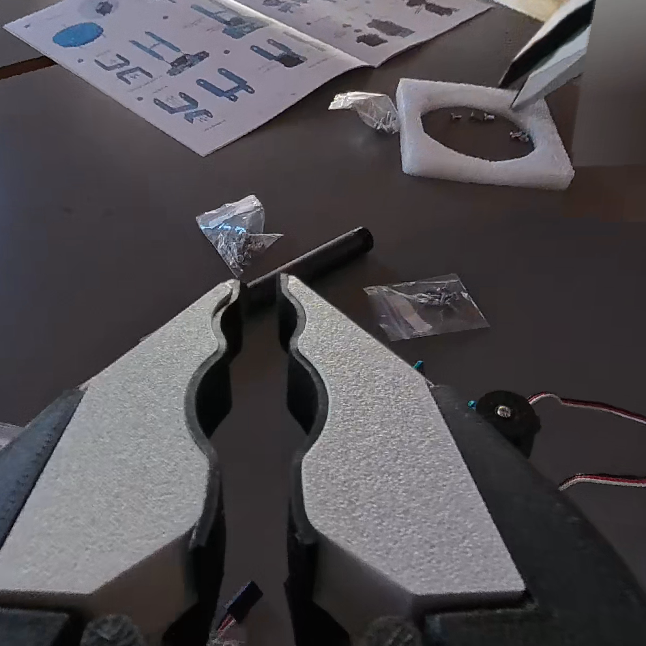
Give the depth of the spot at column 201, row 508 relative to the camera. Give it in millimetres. around 72 mm
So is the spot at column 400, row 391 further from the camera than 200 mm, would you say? no
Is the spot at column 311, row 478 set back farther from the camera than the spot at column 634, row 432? no
